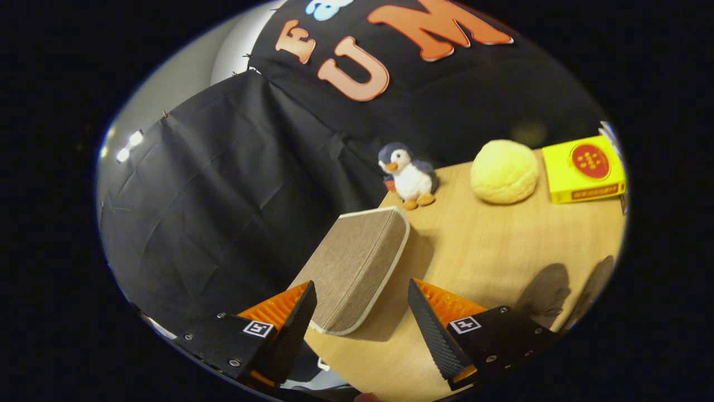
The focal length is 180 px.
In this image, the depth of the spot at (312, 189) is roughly 94.5 centimeters.
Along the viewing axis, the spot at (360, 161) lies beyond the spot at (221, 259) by 41.4 centimeters.
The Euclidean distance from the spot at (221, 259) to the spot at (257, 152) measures 63.2 centimeters.
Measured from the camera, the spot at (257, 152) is 80.6 centimeters away.
